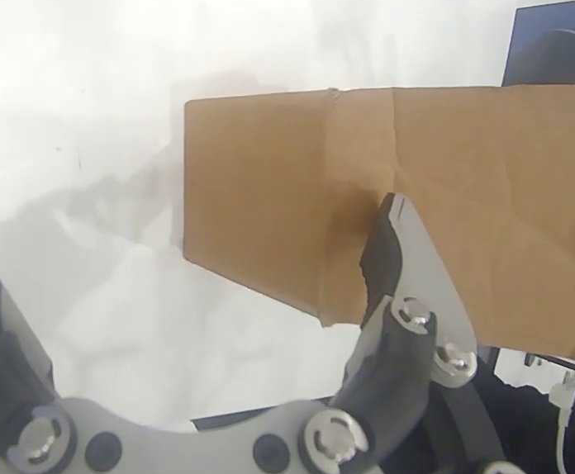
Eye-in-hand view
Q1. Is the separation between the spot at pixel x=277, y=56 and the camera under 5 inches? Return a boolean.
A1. false

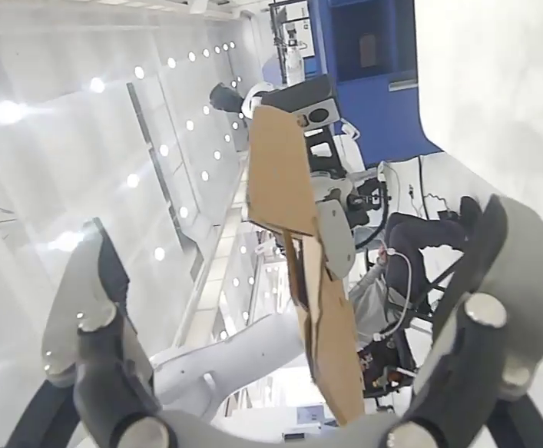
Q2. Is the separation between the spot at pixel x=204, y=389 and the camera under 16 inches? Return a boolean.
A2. false

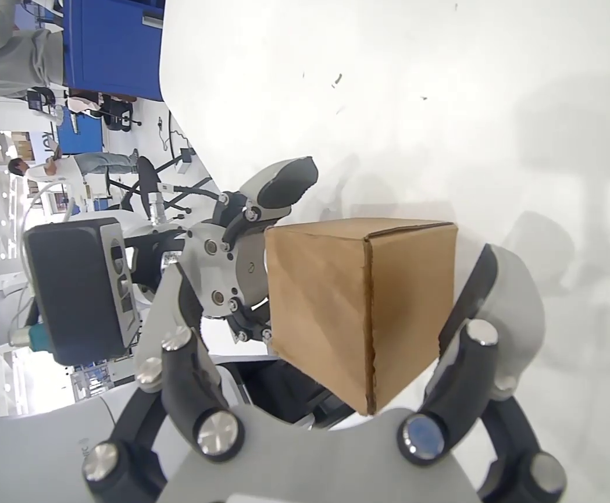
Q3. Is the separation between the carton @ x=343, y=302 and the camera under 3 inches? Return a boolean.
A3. false

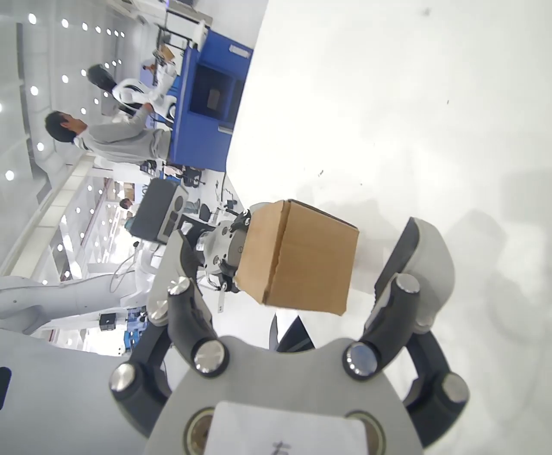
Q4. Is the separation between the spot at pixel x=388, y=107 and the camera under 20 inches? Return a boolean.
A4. true

